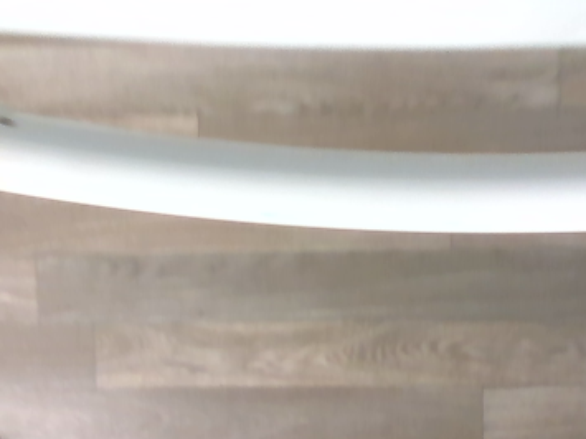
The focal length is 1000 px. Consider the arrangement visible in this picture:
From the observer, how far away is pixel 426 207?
0.249m

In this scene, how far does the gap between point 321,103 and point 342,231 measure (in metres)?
0.119

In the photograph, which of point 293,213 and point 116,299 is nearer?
point 293,213

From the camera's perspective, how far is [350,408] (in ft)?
3.056

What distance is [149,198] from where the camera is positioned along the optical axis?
0.248 metres

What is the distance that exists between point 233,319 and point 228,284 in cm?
3.3

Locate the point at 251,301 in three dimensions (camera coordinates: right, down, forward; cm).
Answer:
(-3.8, 7.6, 92.7)

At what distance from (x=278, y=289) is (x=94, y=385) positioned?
0.640ft

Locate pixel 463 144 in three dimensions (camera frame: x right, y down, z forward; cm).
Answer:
(15.5, -6.8, 92.1)

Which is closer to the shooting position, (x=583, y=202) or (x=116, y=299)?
(x=583, y=202)

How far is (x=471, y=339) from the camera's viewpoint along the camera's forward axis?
3.040 feet

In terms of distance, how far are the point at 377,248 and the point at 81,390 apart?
0.308 m

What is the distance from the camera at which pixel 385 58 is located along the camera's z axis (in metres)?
0.918

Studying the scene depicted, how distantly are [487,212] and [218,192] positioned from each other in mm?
67

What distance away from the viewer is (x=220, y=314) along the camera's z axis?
92.8cm

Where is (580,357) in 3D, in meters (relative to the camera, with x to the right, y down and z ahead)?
(0.264, 0.127, 0.927)

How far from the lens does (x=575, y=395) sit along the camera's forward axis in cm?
92.9

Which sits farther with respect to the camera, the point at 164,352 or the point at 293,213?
the point at 164,352

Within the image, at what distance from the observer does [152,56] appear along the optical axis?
0.918 meters

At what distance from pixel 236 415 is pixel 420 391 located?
0.567 ft

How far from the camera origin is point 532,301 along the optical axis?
0.924 meters
